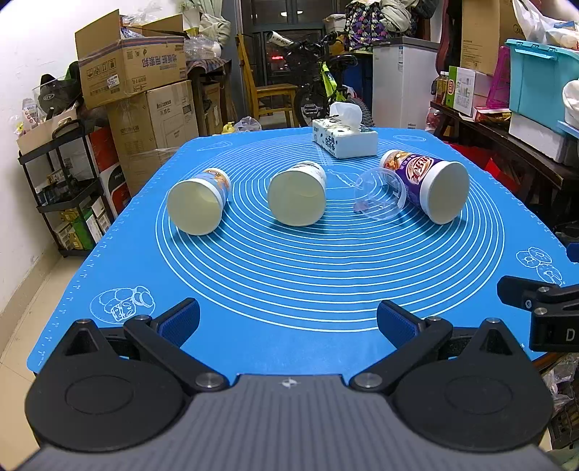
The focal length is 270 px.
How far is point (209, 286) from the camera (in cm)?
24.9
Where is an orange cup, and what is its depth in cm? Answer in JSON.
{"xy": [199, 202], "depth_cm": 29.5}
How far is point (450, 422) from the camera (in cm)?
3.9
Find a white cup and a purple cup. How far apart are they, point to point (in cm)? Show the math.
White cup: pixel (298, 196), depth ≈ 30.0 cm
Purple cup: pixel (429, 189), depth ≈ 27.4 cm
Difference across the image ≈ 14.9 cm
Depth difference = 30.0 - 27.4 = 2.6 cm
Straight-line distance = √(difference across the image² + depth difference²) = √(14.9² + 2.6²) = 15.1 cm
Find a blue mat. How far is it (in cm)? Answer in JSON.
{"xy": [290, 275], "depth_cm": 25.6}
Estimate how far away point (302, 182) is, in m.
0.291
